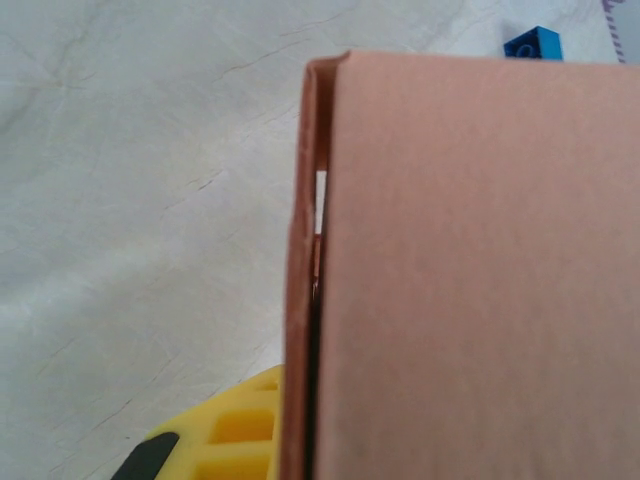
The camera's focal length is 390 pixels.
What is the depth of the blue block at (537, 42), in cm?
32.6
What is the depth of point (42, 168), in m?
0.155
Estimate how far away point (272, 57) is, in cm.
22.0
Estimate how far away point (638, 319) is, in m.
0.048
